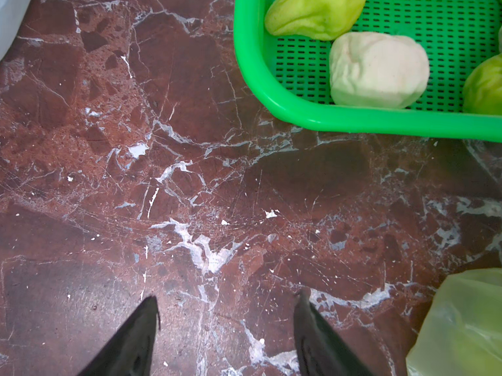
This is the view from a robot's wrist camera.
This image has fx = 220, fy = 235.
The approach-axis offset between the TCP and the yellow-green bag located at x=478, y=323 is 6 cm.
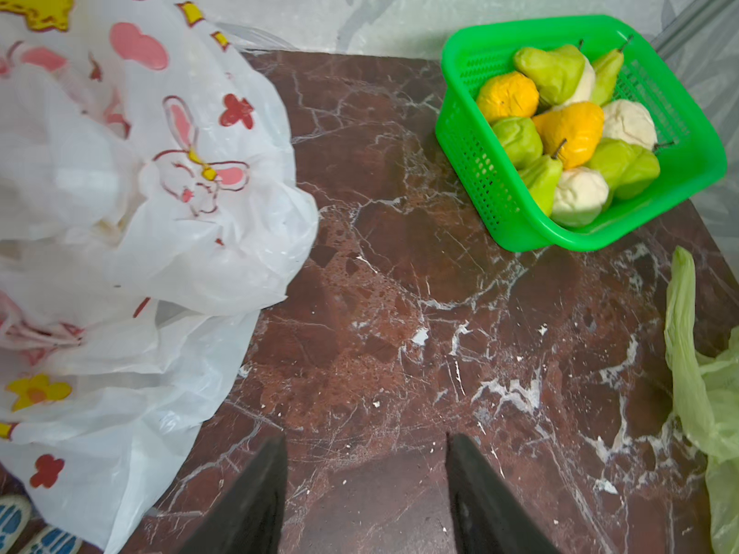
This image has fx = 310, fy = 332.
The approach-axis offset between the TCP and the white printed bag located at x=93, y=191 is 9 cm.
